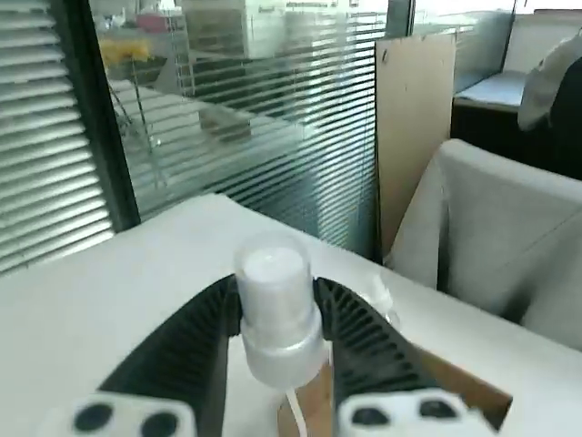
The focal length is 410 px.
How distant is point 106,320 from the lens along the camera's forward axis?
1.735 feet

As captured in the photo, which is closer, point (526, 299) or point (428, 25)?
point (526, 299)

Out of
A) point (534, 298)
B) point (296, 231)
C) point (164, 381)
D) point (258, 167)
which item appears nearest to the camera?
point (164, 381)

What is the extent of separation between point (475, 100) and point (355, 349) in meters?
1.503

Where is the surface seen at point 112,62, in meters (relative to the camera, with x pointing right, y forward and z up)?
(-0.296, 0.649, 0.246)

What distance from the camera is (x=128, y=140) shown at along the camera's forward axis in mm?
708

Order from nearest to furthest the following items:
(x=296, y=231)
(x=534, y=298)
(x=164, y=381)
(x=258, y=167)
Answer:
(x=164, y=381)
(x=534, y=298)
(x=296, y=231)
(x=258, y=167)

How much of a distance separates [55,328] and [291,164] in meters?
0.653

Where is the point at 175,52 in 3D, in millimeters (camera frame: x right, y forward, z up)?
(-220, 730, 295)

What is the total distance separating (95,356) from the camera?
0.479 meters

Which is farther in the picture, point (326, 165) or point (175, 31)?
point (326, 165)

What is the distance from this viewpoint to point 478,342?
47.3cm

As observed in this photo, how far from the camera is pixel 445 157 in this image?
0.489 metres

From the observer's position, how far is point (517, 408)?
0.401 metres

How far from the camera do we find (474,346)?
1.536 feet

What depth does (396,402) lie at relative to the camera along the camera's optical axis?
78mm

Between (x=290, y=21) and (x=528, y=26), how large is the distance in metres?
1.297

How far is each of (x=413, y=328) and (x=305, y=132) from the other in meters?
0.663

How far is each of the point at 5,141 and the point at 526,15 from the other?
6.187 feet

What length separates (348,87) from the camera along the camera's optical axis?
1117 mm

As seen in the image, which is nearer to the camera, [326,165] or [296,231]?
[296,231]

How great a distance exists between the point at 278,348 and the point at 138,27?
68.9 centimetres

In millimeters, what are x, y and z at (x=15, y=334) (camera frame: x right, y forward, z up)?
(-357, 514, -145)
